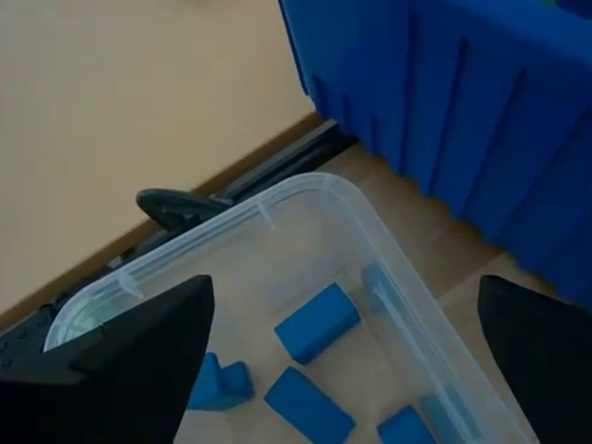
measured depth of the point at (231, 317) = 0.356 m
line length the point at (588, 369) to the point at (338, 61) = 0.256 m
range to the point at (523, 169) = 0.204 m
range to the point at (422, 162) = 0.298 m
distance the point at (386, 33) to the point at (523, 169) = 0.102 m
depth reading for the point at (338, 61) = 0.281 m
the point at (588, 369) depth (from camera) = 0.068 m
